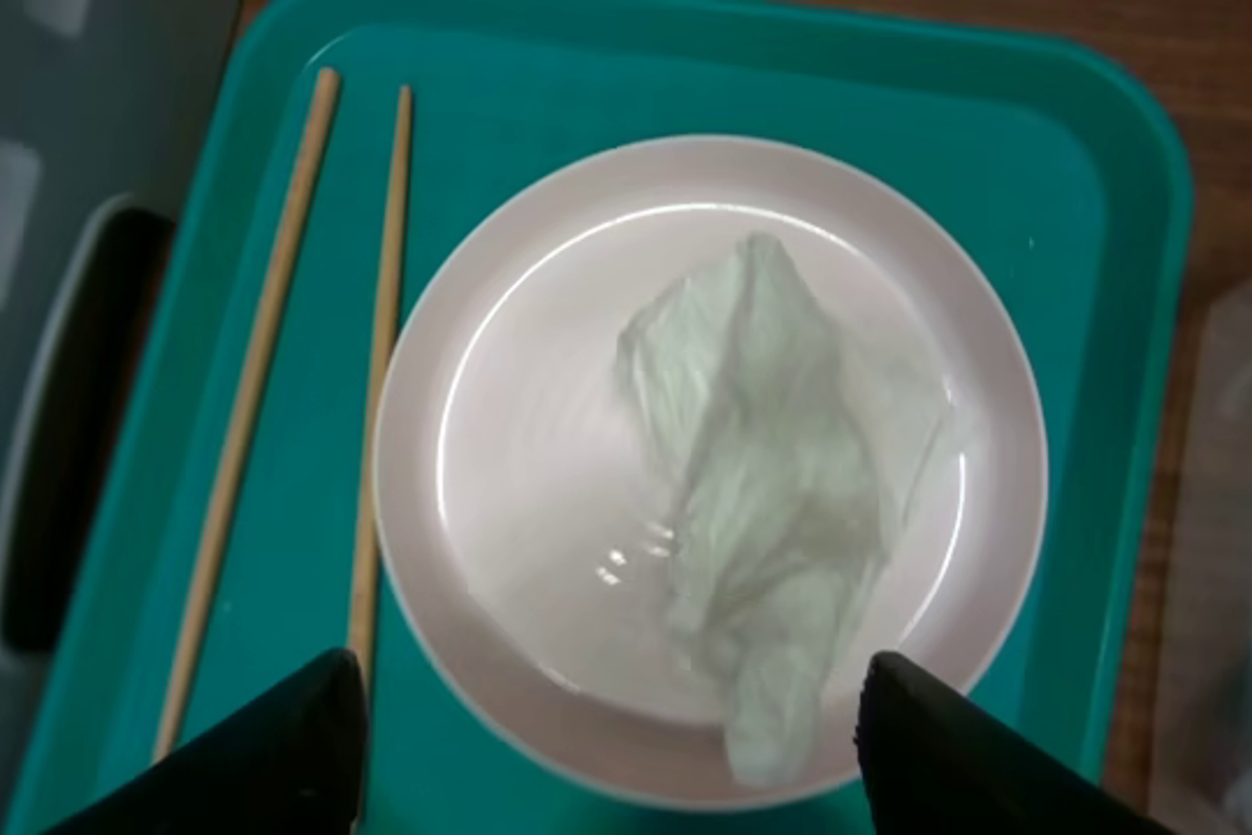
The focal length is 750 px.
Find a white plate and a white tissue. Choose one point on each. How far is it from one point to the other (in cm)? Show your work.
White plate: pixel (520, 495), depth ≈ 22.5 cm
White tissue: pixel (733, 346), depth ≈ 22.0 cm
Offset in the image plane ≈ 7.7 cm
Depth offset = 22.5 - 22.0 = 0.5 cm
Straight-line distance = √(offset in the image plane² + depth offset²) = √(7.7² + 0.5²) = 7.7 cm
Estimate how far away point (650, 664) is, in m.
0.211
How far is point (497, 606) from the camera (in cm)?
22.0
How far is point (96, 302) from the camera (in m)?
0.245
